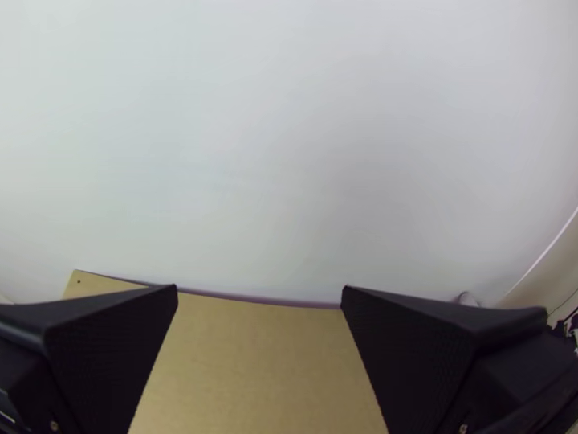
Could you estimate how far the spot at pixel (455,226) is from the camera, in mm?

516 mm

Where along the depth axis is the spot at pixel (303,260), counting from the camera, in mm?

511 mm

Checking: how far is the spot at pixel (159,207) from my camera right now, in mm?

389 mm

Need depth of the spot at pixel (352,180) from the camera. Report lengths in mm.

406 mm

Determine whether the spot at pixel (103,315) is located at a distance greater than 20 mm from the camera. Return a boolean.

true

Can you measure the spot at pixel (352,180) to the spot at pixel (103,315), in mm?

386 mm

